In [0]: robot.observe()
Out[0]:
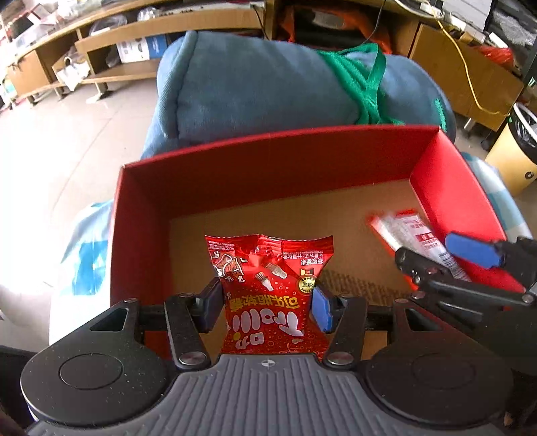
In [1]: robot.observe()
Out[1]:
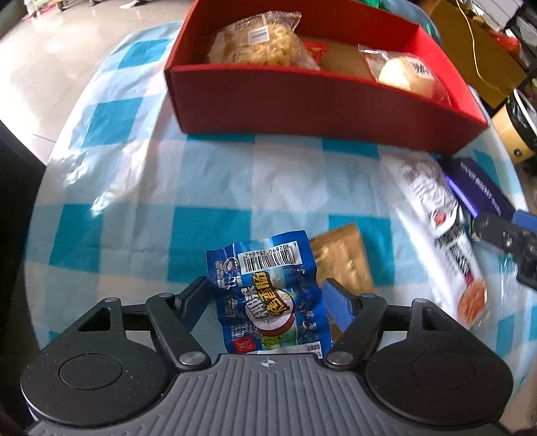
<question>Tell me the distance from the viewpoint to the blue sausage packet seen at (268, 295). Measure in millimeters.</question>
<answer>140</answer>
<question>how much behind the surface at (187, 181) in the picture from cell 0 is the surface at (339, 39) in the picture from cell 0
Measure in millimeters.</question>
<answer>369</answer>
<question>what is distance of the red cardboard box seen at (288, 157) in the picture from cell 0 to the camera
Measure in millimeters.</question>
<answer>187</answer>
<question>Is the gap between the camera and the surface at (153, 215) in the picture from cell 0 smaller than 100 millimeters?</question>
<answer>no</answer>
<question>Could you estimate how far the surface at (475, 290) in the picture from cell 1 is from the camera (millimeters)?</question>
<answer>149</answer>
